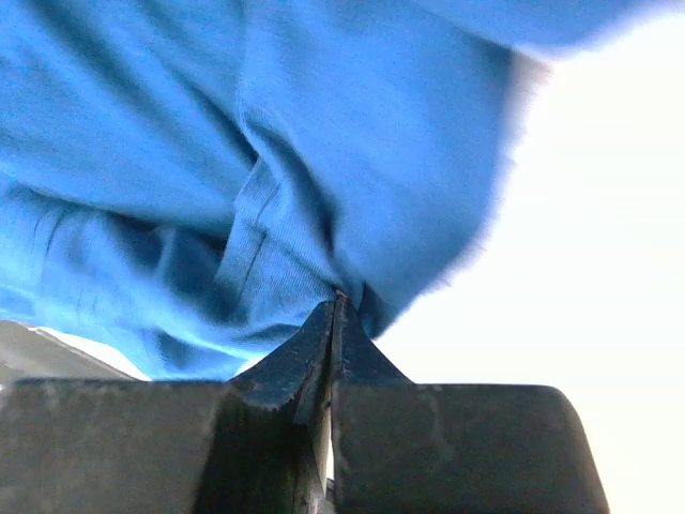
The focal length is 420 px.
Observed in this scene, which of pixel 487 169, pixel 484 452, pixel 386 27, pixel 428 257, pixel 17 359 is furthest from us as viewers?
pixel 17 359

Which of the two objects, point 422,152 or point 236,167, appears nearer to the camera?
point 422,152

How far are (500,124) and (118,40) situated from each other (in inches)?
4.62

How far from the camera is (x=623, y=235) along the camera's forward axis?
0.13 metres

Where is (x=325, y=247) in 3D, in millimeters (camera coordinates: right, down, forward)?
(-9, -2, 144)

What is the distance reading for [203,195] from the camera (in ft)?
0.50

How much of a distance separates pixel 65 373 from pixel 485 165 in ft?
1.02

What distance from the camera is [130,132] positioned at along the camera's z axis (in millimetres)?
143

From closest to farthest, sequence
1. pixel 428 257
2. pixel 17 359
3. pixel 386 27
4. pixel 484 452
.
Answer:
pixel 484 452 < pixel 386 27 < pixel 428 257 < pixel 17 359

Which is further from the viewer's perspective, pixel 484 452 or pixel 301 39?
pixel 301 39

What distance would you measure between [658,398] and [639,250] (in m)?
0.09

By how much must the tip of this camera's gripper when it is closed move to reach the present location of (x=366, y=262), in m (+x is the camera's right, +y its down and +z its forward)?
(0.011, -0.016, -0.003)

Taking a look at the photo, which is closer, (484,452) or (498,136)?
(484,452)

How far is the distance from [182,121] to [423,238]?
0.291 ft

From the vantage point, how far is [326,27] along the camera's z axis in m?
0.11

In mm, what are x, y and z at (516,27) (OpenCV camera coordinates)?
(40, -55, 100)

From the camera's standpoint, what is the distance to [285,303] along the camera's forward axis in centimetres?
14.6

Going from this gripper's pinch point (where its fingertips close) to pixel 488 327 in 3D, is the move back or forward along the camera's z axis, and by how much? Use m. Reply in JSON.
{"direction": "forward", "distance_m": 0.025}

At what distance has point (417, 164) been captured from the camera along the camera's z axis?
0.12m

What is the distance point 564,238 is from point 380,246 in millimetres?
61

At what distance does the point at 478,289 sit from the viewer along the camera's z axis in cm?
16.2

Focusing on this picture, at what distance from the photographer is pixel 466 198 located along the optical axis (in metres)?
0.13

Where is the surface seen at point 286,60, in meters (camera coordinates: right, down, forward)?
(-0.018, -0.054, 0.116)

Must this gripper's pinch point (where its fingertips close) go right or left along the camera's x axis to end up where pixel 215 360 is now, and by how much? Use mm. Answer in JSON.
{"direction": "left", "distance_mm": 54}

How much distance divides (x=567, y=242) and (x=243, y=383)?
11.6cm

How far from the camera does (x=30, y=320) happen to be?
0.22 m

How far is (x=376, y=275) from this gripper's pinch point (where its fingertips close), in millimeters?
18
